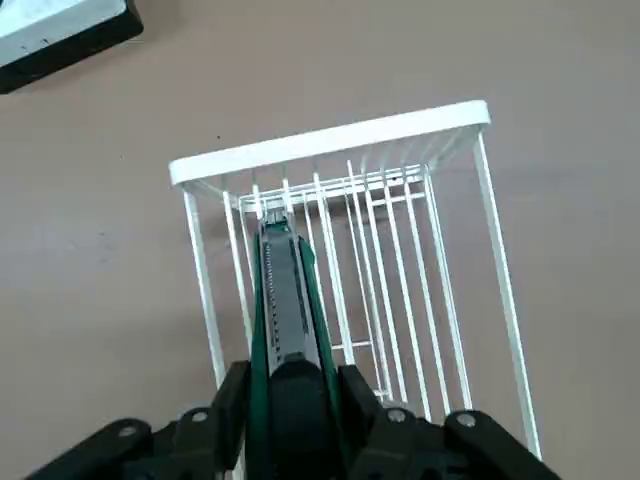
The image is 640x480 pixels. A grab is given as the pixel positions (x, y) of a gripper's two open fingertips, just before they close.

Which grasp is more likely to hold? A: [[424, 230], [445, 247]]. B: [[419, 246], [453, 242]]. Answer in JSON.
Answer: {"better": "B", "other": "finger_hits_object"}

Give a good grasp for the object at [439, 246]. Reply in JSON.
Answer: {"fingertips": [[420, 238], [449, 232]]}

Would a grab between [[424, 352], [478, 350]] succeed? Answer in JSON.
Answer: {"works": true}

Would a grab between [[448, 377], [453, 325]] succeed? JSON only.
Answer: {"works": false, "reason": "too_narrow"}

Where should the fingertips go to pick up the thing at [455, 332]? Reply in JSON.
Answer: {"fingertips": [[434, 346], [467, 343]]}

